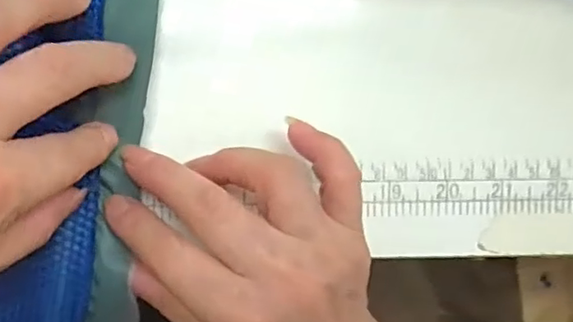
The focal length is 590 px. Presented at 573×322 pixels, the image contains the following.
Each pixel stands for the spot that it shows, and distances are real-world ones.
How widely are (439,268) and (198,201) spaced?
1.666ft

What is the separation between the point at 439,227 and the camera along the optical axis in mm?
277

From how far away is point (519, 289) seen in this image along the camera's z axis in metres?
0.557

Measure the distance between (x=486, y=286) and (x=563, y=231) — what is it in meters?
0.332

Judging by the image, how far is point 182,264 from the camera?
0.689ft

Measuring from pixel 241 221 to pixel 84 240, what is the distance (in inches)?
2.75

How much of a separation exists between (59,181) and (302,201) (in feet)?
0.280

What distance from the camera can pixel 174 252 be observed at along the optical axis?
8.34 inches

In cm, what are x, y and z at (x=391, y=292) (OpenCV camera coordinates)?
(14.6, 18.9, 86.5)

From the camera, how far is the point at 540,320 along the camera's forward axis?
55.5 centimetres

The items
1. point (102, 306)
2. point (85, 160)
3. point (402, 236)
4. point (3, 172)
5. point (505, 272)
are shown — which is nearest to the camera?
point (3, 172)

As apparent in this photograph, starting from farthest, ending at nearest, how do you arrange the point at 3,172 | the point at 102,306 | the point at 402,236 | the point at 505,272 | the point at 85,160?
1. the point at 505,272
2. the point at 402,236
3. the point at 102,306
4. the point at 85,160
5. the point at 3,172

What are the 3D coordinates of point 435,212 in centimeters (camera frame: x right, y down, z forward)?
(6.5, 2.4, 27.6)

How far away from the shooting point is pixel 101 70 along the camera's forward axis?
21.1 cm

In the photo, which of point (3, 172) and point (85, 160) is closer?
point (3, 172)

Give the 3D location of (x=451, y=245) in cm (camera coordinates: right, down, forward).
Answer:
(7.2, 3.8, 27.8)

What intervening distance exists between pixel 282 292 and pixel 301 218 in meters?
0.028

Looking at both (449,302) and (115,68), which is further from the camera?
(449,302)

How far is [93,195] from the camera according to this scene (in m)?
0.237

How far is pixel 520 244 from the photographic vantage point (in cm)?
28.2

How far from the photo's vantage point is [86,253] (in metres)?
0.233

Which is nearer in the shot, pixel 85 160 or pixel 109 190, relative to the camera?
pixel 85 160

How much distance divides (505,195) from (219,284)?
0.144 metres
